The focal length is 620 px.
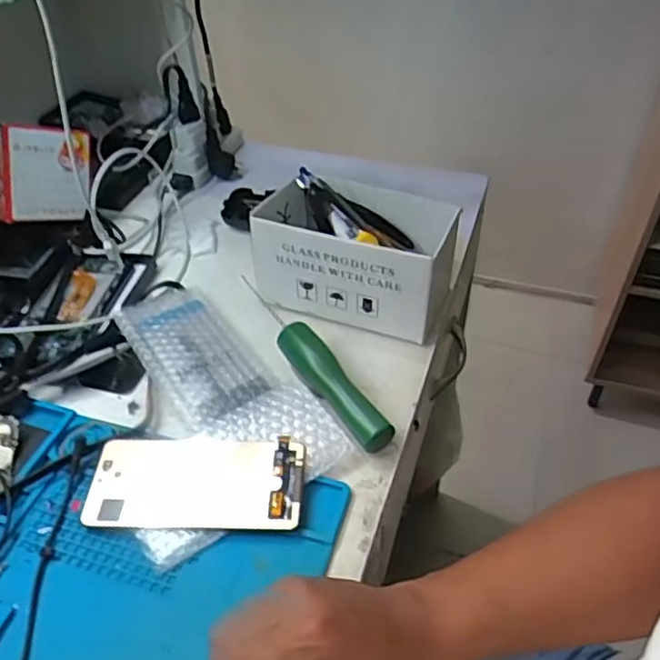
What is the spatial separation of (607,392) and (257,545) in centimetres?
115.7

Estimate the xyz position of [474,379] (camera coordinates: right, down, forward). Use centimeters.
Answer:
(34.1, 11.7, 146.9)

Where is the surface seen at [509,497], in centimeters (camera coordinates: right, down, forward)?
(41.2, 38.5, 142.8)

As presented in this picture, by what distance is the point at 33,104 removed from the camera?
0.691 metres

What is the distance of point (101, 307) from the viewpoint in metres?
0.613

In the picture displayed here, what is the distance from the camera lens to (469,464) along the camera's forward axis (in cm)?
143.5

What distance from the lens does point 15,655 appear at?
390mm

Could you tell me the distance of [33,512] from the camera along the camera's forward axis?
464 mm

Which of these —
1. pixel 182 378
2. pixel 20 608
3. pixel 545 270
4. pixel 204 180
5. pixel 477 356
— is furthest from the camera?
pixel 545 270

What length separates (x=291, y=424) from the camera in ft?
1.639

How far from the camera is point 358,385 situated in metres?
0.544

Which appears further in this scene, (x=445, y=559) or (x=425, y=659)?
(x=445, y=559)

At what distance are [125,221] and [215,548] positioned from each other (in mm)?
456

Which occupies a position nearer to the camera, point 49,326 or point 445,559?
point 49,326

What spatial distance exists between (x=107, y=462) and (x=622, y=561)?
0.371 m

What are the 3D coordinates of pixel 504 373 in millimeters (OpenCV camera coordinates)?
(420, 104, 1501)

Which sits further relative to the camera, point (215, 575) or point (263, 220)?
point (263, 220)

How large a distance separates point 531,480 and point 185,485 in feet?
3.781

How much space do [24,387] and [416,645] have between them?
377mm

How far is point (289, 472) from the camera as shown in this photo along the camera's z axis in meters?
0.468

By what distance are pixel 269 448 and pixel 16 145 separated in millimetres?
406

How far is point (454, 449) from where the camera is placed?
1.117m

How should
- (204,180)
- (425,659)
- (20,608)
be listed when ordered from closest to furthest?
(425,659) → (20,608) → (204,180)
